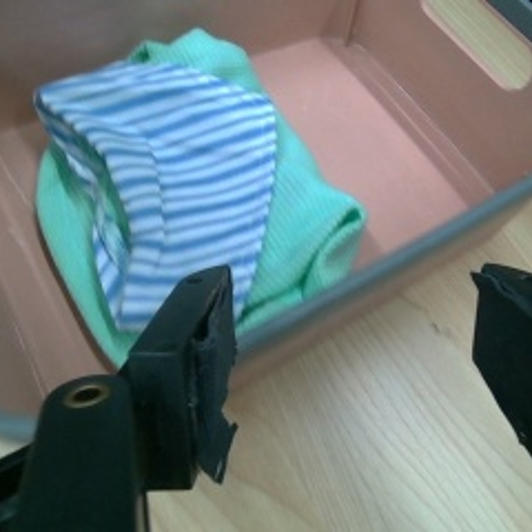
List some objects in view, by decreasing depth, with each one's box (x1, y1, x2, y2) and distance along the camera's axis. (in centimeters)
1. blue striped cloth: [35, 62, 277, 330]; 22.7 cm
2. green cloth: [35, 29, 366, 366]; 20.8 cm

